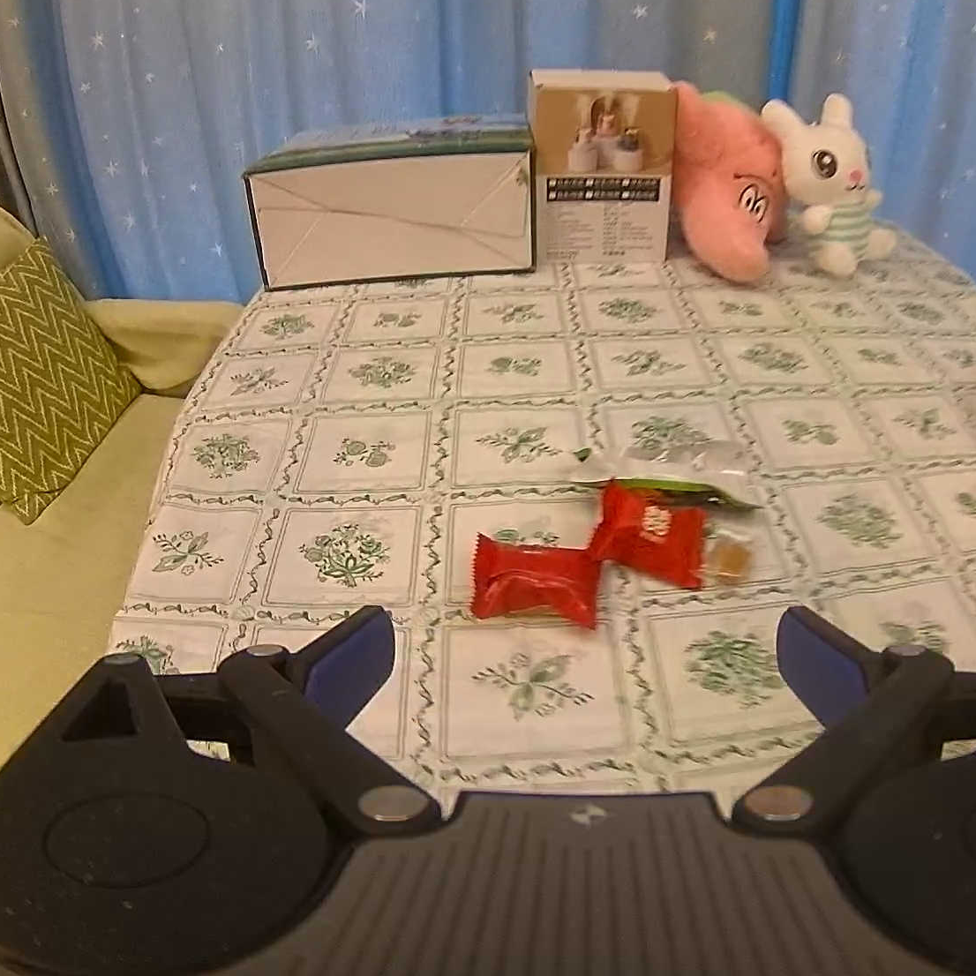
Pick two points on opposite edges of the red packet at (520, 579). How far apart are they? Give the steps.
True size ≈ 6.1 cm
Endpoints: (473, 575), (597, 587)
Size in the image = √((597 − 473)² + (587 − 575)²) = 125 px
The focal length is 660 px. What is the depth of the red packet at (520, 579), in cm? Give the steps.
Depth = focal length × true size ÷ size in the image = 660 × 6.1 ÷ 125 = 32.2 cm
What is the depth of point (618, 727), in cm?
27.7
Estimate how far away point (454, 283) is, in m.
0.60
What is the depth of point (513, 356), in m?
0.50
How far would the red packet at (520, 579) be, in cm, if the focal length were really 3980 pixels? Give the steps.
Depth = focal length × true size ÷ size in the image = 3980 × 6.1 ÷ 125 = 194.2 cm
